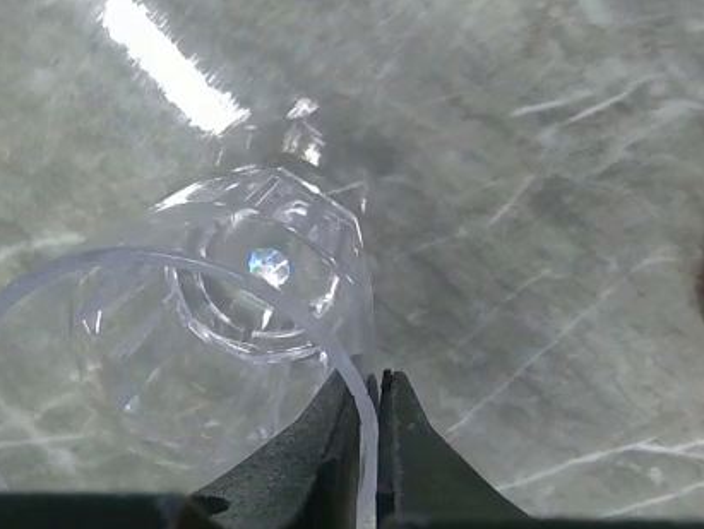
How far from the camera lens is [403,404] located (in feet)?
0.384

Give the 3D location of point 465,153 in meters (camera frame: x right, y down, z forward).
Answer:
(0.034, -0.033, 0.203)

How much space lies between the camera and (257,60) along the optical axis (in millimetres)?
196

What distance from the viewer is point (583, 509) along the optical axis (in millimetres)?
251

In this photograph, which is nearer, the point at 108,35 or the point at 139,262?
the point at 108,35

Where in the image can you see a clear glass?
[254, 295]

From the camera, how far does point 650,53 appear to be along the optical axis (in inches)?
7.50

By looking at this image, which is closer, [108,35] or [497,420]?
[108,35]

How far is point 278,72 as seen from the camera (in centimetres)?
19.7

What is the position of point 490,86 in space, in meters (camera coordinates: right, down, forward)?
(0.041, -0.052, 0.196)

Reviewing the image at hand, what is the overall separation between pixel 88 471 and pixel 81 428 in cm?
1.9

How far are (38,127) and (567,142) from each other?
15.7 centimetres

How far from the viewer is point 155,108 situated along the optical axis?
7.98 inches

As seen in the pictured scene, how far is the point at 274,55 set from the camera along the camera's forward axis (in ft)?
0.642

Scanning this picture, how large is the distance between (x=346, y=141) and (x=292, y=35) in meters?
0.033

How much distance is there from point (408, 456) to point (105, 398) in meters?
0.176

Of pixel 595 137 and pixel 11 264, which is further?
pixel 11 264

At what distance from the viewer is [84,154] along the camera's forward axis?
209mm
